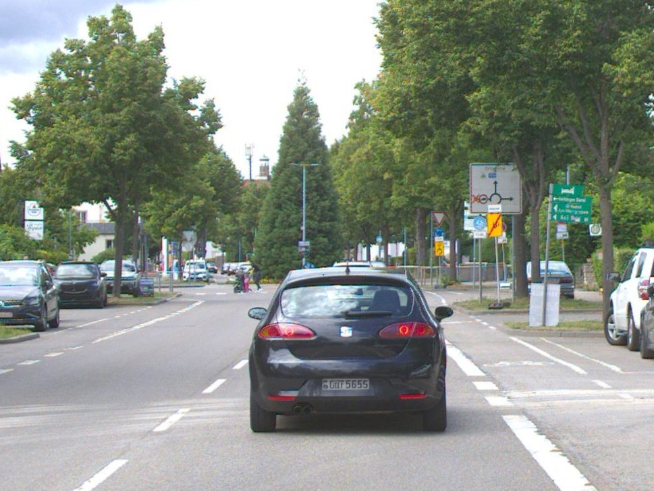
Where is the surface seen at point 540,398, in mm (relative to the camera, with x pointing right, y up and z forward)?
(2321, -1654, 25082)

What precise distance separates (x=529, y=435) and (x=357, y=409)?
1593 mm

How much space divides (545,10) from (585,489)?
30.1 metres

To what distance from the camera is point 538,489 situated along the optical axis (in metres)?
15.3

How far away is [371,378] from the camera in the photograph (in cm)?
1909

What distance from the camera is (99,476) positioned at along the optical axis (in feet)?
53.7

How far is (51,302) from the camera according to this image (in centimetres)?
5249

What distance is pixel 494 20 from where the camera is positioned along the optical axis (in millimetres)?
44982

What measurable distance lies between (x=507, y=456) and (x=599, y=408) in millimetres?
5431

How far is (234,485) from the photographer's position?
1580 centimetres

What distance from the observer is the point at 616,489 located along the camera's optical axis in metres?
15.3

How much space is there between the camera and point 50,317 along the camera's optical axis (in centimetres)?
5243

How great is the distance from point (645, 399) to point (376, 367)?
6.06 m

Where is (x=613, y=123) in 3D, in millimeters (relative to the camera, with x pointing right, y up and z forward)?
(5674, 2407, 45762)

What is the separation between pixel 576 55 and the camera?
44.5 m

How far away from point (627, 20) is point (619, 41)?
90 centimetres

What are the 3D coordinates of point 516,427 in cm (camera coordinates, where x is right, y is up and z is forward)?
(173, -164, 2098)
